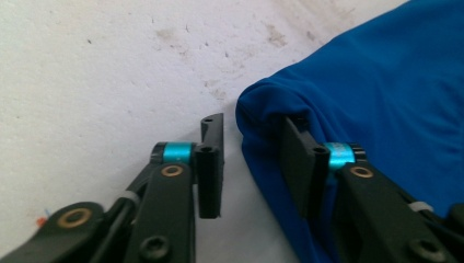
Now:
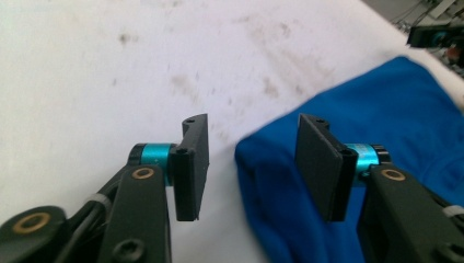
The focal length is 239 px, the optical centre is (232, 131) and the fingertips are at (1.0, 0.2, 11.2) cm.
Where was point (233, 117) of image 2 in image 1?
[231, 71]
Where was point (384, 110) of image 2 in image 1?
[417, 51]
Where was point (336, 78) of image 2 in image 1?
[356, 19]
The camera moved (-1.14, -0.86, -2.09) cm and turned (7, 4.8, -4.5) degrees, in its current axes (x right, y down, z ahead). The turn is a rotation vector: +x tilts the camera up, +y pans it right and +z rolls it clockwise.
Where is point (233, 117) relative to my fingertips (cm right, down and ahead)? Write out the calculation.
Match in image 1: (231, 71)
Lens distortion: small
With the camera's turn undone = (231, 71) rotated by (-7, -4.8, 4.5) degrees = (215, 100)
Disparity in x = 215 - 233 = -18 px
Pixels from centre = 215 - 232 = -17 px
Depth = (focal length · move right - pixels from centre · move ahead) / disparity = (239 · (-1.14) - (-17) · (-2.09)) / (-18) = (-272.46 - 35.53) / (-18) = -307.99 / (-18) = 17.1 cm
Right of the camera = (x - centre x) · depth / focal length = (233 - 232) · 17.1 / 239 = 0.1 cm
Down from the camera = (y - centre y) · depth / focal length = (117 - 131) · 17.1 / 239 = -1.0 cm
Offset = (right, down, depth) - fingertips = (0.1, -1.0, 17.1) - (1.0, 0.2, 11.2) = (-0.9, -1.2, 5.9) cm
Between the fingers? no
